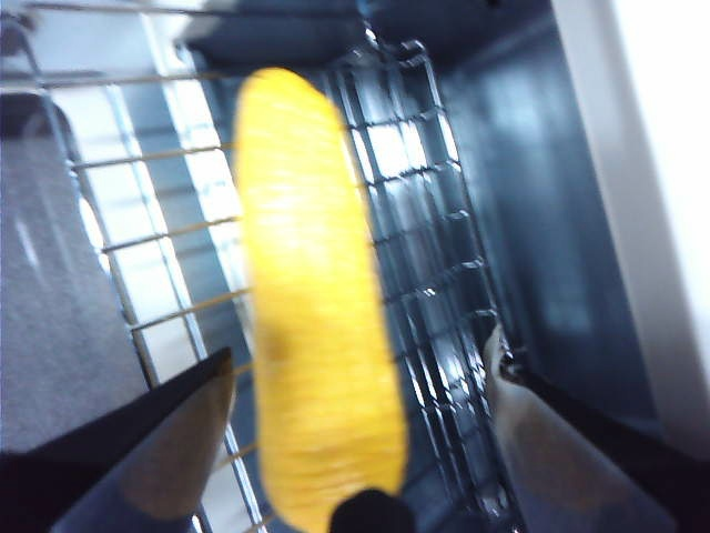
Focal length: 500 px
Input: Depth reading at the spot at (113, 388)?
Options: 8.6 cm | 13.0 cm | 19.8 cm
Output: 19.8 cm
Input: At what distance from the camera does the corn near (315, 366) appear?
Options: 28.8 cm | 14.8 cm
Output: 14.8 cm
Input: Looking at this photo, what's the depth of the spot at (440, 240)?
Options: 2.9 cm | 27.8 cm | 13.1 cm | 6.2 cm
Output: 27.8 cm
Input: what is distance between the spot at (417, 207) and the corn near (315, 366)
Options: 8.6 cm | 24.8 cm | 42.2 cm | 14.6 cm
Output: 14.6 cm
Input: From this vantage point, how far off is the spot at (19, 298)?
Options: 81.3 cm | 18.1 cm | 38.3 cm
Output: 18.1 cm
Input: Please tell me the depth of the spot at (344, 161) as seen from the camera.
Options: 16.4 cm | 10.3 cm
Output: 16.4 cm
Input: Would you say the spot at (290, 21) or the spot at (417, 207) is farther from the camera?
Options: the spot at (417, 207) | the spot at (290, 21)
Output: the spot at (417, 207)
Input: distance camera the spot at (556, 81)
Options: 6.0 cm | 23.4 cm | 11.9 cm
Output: 23.4 cm
